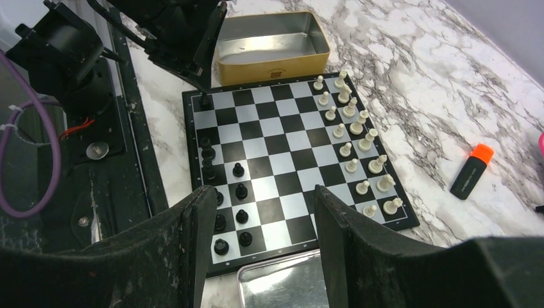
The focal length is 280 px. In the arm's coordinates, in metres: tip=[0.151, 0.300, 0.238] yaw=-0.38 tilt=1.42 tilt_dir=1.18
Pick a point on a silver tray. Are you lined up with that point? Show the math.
Silver tray: at (283, 286)
Where the gripper would land, going straight down: (253, 262)
Gap right in the image ≈ 0.035 m
Gap up in the image ≈ -0.024 m
Image right, in the arm's axes = (cos(yaw), sin(yaw)) = (cos(-0.38), sin(-0.38)) = (0.929, -0.371)
Image up, in the arm's axes = (-sin(yaw), cos(yaw)) = (0.371, 0.929)
Move = gap right * image right + gap up * image up = 0.035 * (0.929, -0.371) + (-0.024) * (0.371, 0.929) = (0.024, -0.035) m
Target = tip + move = (0.151, 0.300) + (0.024, -0.035) = (0.175, 0.265) m
Distance to move = sqrt(0.024^2 + (-0.035)^2) = 0.042 m
Lined up (within 0.02 m)? 0.042 >= 0.02, so no
